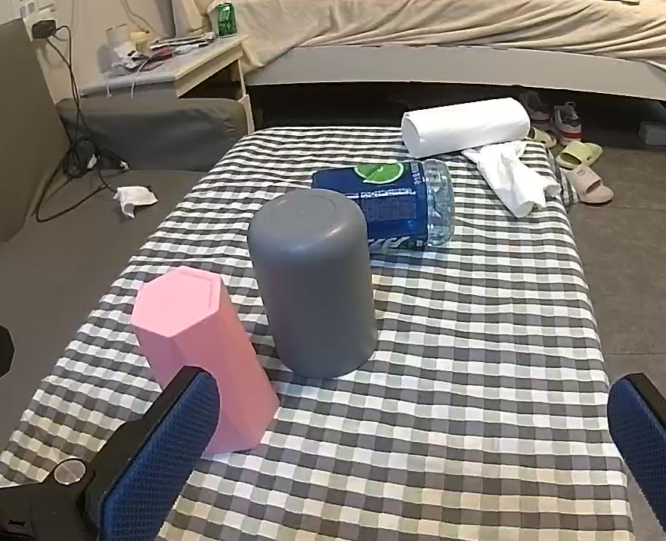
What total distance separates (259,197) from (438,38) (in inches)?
49.22

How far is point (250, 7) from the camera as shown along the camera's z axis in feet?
5.01

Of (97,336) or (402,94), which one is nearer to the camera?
(97,336)

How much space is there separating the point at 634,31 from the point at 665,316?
3.296 feet

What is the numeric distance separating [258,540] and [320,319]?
0.420ft

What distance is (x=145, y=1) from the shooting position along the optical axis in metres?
1.46

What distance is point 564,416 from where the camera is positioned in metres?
0.24

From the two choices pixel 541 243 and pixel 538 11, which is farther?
pixel 538 11

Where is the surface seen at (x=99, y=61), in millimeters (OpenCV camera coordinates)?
(-800, -656, 1317)

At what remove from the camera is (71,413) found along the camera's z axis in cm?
28.8

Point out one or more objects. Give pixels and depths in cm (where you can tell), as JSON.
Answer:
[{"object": "white cloth", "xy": [511, 177], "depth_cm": 41.8}, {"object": "blue water-bottle pack", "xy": [388, 204]}, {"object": "white paper roll", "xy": [465, 127], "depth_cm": 49.1}]

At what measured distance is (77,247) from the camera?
33.05 inches

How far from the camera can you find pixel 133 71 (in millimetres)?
1234

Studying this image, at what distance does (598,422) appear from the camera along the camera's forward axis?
9.27 inches

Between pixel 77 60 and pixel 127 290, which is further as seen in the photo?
pixel 77 60

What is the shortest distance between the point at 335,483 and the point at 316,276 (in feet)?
0.37

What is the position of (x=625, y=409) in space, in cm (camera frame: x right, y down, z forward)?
(6.3, 3.2, 8.7)

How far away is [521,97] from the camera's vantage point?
170.2 cm
